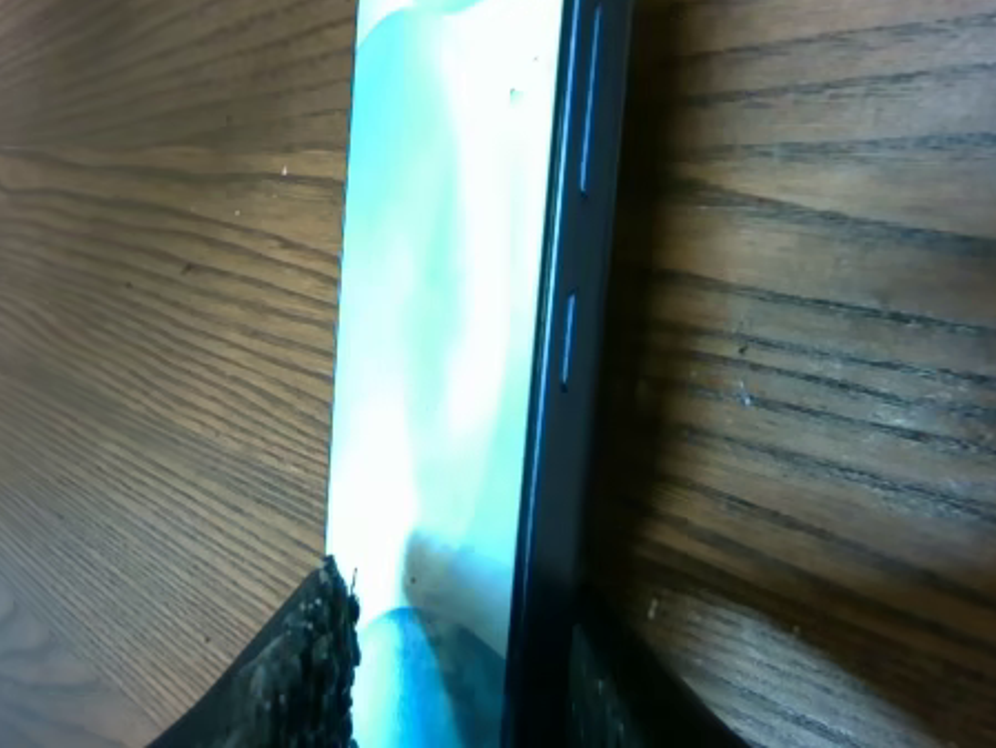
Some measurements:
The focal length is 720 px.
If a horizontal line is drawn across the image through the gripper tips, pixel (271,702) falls below it.
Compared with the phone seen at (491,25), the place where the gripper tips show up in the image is lower.
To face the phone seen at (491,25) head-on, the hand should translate 0.3 centimeters right and 7.0 centimeters up.
